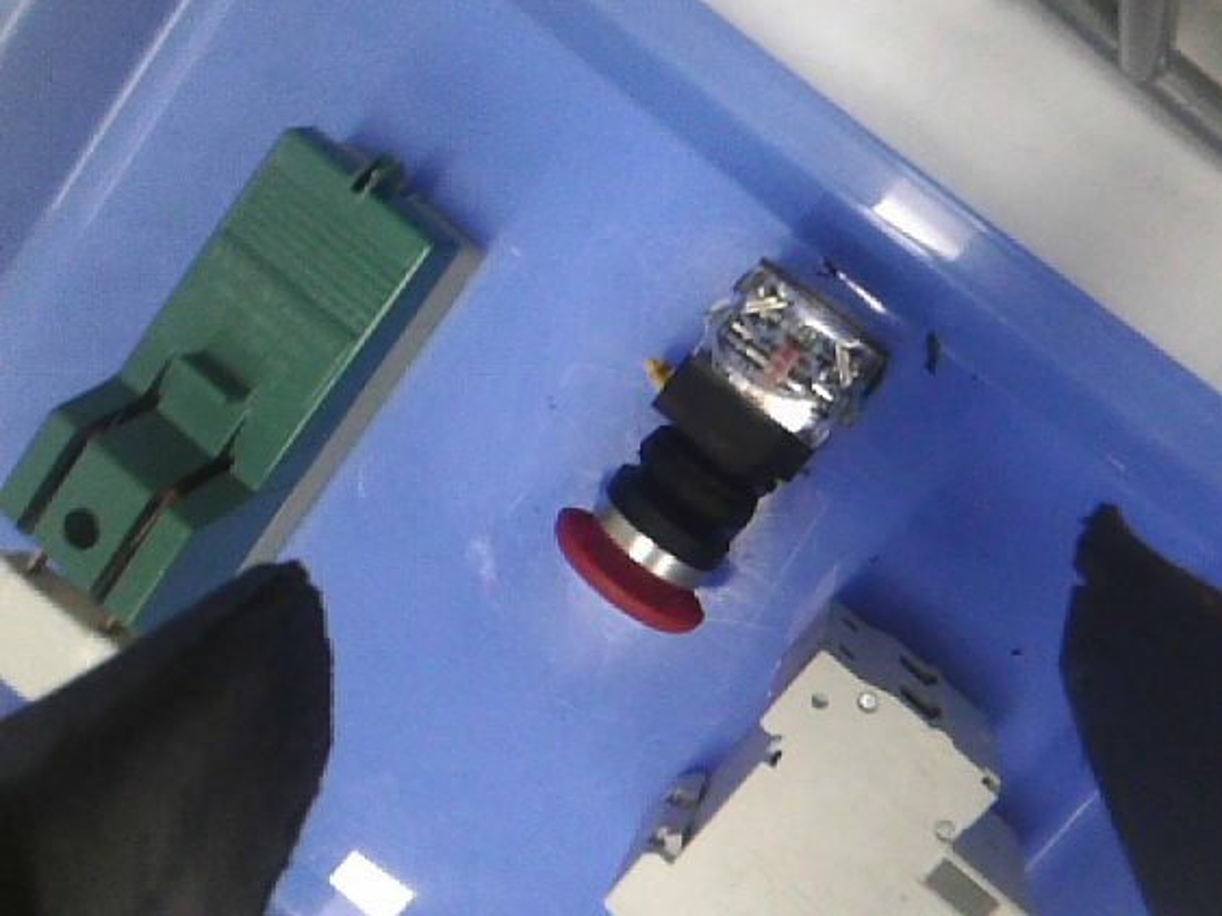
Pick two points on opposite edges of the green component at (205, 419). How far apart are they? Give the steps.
Real span ≈ 10.9 cm
Edge pixels: (72, 581), (403, 182)
Span in the image = √((403 − 72)² + (581 − 182)²) = 518 px
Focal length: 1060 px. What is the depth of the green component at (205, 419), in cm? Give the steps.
Distance = focal length × real span / span in the image = 1060 × 10.9 / 518 = 22.3 cm
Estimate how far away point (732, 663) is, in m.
0.248
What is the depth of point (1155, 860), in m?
0.095
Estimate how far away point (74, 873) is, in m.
0.066
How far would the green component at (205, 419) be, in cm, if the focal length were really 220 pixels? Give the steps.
Distance = focal length × real span / span in the image = 220 × 10.9 / 518 = 4.6 cm
